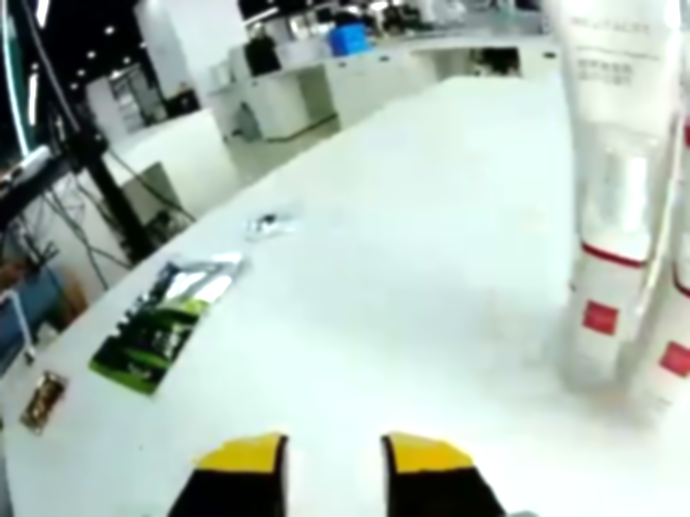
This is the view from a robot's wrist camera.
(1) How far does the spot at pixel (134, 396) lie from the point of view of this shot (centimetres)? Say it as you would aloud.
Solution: Twenty-two centimetres.
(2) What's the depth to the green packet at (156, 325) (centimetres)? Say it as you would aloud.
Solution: Twenty-eight centimetres.
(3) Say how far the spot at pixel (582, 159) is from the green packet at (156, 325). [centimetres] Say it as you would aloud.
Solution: Thirty-two centimetres.
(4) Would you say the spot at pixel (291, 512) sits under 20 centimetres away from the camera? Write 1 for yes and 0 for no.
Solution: 1
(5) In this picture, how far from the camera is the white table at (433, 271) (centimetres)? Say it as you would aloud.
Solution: Twenty-five centimetres.
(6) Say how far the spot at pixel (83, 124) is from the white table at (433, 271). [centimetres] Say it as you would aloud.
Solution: Sixty centimetres.
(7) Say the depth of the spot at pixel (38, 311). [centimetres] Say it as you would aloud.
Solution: One hundred two centimetres.
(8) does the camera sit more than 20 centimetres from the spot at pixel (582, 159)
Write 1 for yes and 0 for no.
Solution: 0
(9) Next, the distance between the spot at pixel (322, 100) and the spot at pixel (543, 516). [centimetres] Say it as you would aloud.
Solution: Four hundred nine centimetres.
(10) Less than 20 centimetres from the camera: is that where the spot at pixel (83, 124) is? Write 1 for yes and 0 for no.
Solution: 0
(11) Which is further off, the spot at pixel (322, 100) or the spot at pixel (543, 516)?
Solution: The spot at pixel (322, 100).
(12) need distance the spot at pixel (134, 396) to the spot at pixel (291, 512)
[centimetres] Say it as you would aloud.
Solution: Sixteen centimetres.
